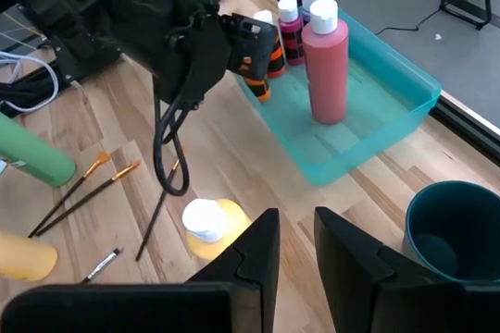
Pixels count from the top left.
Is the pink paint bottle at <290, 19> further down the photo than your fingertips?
no
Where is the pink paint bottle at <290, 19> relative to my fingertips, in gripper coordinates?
right 1.3 cm; up 10.1 cm; forward 37.3 cm
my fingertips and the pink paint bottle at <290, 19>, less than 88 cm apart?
yes
